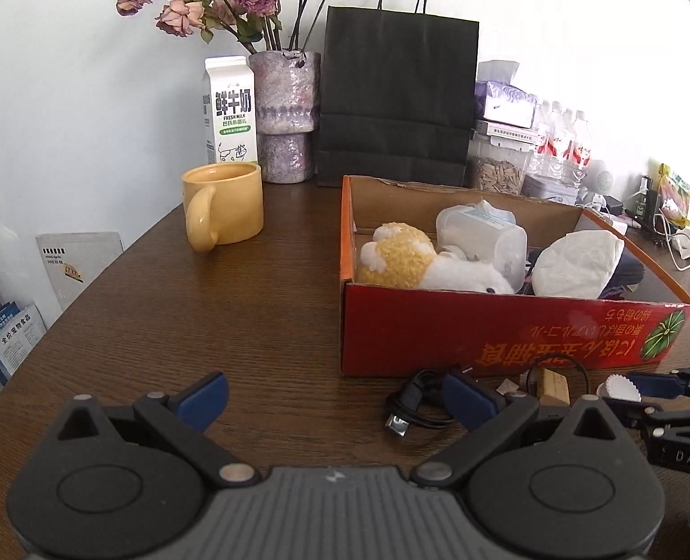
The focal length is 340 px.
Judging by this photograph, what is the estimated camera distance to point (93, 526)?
0.03 m

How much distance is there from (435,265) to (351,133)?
0.38m

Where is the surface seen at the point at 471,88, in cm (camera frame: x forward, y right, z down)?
(46.1, 20.8, -31.5)

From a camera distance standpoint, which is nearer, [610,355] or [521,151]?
[610,355]

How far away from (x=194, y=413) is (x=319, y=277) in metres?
0.22

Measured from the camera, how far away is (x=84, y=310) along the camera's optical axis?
249 millimetres

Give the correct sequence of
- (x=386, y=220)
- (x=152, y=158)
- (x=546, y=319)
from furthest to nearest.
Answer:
(x=152, y=158) → (x=386, y=220) → (x=546, y=319)

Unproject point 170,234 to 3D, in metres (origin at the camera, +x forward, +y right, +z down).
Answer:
(0.386, -0.221, -0.059)

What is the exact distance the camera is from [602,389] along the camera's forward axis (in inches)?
7.17

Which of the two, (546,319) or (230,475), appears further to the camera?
(546,319)

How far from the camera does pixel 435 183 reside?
0.55m

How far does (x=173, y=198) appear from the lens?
0.70 m

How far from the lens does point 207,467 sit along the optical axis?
0.06 meters

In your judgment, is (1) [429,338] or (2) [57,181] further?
(2) [57,181]

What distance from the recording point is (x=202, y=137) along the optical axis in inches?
24.78

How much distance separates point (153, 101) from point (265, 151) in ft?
1.08

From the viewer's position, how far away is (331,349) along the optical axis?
0.23 m

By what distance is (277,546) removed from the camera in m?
0.04

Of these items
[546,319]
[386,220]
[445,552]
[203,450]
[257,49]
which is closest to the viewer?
[445,552]

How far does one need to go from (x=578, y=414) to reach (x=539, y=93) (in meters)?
0.72

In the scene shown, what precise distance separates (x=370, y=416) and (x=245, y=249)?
0.789 feet

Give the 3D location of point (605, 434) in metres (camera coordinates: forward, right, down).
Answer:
(0.063, 0.071, 0.041)

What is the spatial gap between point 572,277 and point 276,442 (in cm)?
25.4
